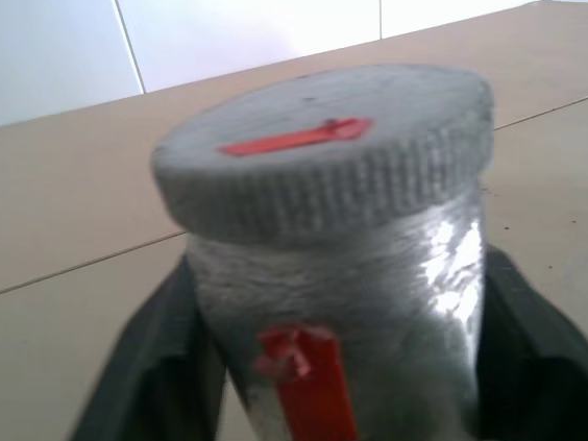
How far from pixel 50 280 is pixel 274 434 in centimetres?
20.8

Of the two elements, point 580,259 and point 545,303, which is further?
point 580,259

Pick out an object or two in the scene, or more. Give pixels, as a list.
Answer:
- round grey ribbed screw cap [319,146]
- small clear cylindrical jar [341,323]

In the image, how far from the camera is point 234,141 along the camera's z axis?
2.40 inches

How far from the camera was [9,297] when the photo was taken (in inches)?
8.65

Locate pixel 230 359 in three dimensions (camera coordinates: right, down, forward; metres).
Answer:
(-0.010, 0.022, 0.066)

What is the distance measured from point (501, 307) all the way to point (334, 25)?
0.65m

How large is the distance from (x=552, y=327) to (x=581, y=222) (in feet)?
0.60

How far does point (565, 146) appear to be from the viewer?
0.28 meters

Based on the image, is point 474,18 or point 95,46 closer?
point 95,46

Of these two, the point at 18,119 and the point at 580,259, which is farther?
the point at 18,119

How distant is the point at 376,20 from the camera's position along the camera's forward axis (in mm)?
657

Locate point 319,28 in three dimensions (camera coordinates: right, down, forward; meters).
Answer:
(0.039, -0.294, 0.622)

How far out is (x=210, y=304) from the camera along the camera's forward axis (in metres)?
0.06

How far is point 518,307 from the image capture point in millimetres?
64

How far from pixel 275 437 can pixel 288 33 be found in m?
0.62

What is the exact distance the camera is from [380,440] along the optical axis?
0.208 feet

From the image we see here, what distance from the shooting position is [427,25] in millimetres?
704
